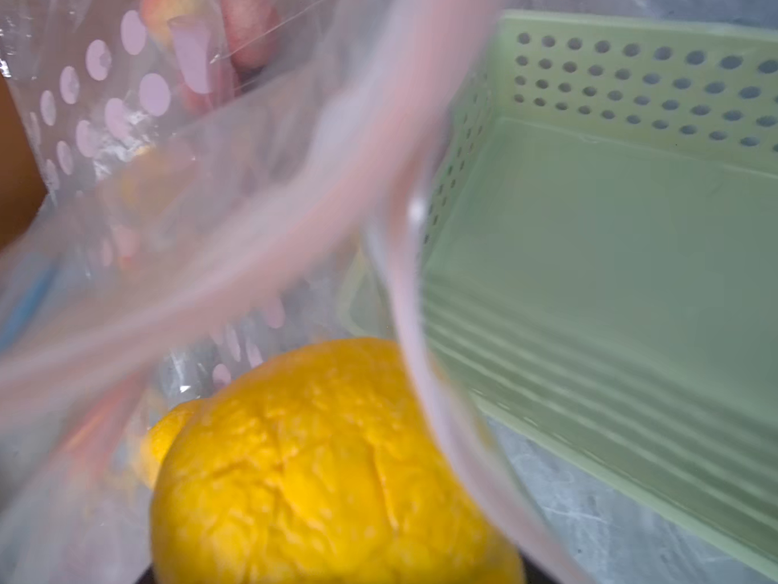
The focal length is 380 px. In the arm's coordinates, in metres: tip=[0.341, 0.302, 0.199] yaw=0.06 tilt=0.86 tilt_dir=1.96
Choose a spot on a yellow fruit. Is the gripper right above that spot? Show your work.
Yellow fruit: at (326, 567)
Spot straight below the gripper: (349, 513)
Offset right in the image ≈ 0.011 m (measured in the arm's xy plane; from this camera angle, the point appears left of the landing spot)
Offset up in the image ≈ -0.001 m
Image right, in the arm's axes = (cos(yaw), sin(yaw)) = (cos(0.06), sin(0.06)) = (0.998, 0.060)
Image up, in the arm's axes = (-sin(yaw), cos(yaw)) = (-0.060, 0.998)
Move = offset right · image right + offset up · image up = 0.011 · (0.998, 0.060) + (-0.001) · (-0.060, 0.998) = (0.011, 0.000) m
Target = tip + move = (0.341, 0.302) + (0.011, 0.000) = (0.352, 0.302) m
Distance to move = √(0.011² + 0.000²) = 0.011 m
Lined up (within 0.02 m)? 0.011 < 0.02, so yes
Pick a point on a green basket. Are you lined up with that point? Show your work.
Green basket: at (664, 241)
Spot straight below the gripper: (349, 513)
Offset right in the image ≈ 0.146 m
Offset up in the image ≈ 0.127 m
Image right, in the arm's axes = (cos(yaw), sin(yaw)) = (cos(0.06), sin(0.06)) = (0.998, 0.060)
Image up, in the arm's axes = (-sin(yaw), cos(yaw)) = (-0.060, 0.998)
Move = offset right · image right + offset up · image up = 0.146 · (0.998, 0.060) + 0.127 · (-0.060, 0.998) = (0.138, 0.136) m
Target = tip + move = (0.341, 0.302) + (0.138, 0.136) = (0.479, 0.438) m
Distance to move = √(0.138² + 0.136²) = 0.194 m
Lined up (within 0.02 m)? 0.194 ≥ 0.02, so no
